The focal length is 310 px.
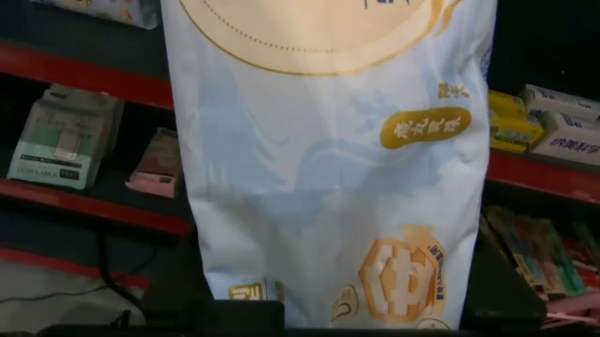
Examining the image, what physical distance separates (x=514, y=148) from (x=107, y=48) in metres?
0.59

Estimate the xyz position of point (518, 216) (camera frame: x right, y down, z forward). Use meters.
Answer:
(0.590, 0.130, 0.824)

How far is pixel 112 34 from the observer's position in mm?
471

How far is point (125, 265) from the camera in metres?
1.02

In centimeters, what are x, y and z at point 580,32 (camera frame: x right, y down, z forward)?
(50.8, -24.8, 55.5)

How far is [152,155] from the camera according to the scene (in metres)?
0.80

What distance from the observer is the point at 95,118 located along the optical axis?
2.524 ft

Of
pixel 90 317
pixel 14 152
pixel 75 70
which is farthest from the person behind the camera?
pixel 90 317

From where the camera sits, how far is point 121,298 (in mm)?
1037

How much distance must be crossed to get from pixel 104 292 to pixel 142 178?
1.874 feet

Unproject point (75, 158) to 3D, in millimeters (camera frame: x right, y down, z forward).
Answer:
(-544, -25, 738)

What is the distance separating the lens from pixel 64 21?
0.48 meters

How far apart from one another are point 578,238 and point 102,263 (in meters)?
1.40

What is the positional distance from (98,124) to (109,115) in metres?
0.04

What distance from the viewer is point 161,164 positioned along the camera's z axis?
79.1 cm

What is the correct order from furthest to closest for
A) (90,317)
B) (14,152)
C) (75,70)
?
(90,317)
(14,152)
(75,70)

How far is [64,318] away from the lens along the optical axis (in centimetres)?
97.7

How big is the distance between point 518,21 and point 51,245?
4.700 feet

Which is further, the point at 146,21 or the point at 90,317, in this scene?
the point at 90,317

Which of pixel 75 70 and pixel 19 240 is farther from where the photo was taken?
pixel 19 240

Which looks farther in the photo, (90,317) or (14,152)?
(90,317)

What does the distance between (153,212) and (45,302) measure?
680mm

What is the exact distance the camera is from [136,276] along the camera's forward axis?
1005 millimetres
